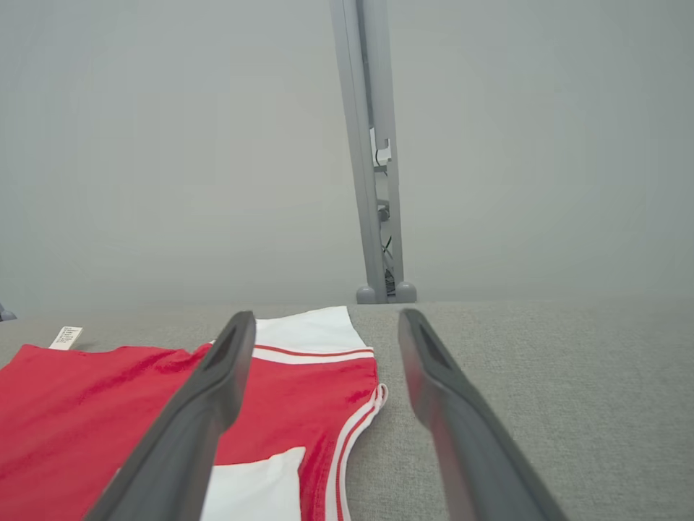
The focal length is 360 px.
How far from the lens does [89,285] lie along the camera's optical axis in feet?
2.576

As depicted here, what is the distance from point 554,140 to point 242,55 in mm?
490

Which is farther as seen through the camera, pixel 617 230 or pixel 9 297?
pixel 9 297

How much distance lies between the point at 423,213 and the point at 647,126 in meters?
0.327

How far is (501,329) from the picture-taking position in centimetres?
32.9

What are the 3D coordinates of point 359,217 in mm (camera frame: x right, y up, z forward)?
(21, 76, 647)

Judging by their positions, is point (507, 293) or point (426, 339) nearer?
point (426, 339)

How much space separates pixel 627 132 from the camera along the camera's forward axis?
0.537m

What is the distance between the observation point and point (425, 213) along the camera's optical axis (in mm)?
635

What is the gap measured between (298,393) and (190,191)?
1.738 feet

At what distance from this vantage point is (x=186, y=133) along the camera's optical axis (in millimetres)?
623

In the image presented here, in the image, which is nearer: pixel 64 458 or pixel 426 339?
pixel 426 339

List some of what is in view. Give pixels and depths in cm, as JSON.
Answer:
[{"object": "garment", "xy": [77, 419], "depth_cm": 26.4}, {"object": "grey upright post", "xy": [360, 158], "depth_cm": 61.0}]

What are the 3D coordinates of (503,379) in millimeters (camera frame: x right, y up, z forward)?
(117, -89, 267)

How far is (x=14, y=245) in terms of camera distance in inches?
30.20

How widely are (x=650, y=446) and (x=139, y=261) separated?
2.727 ft

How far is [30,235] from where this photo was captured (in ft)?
2.464

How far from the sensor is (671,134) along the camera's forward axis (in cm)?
52.9
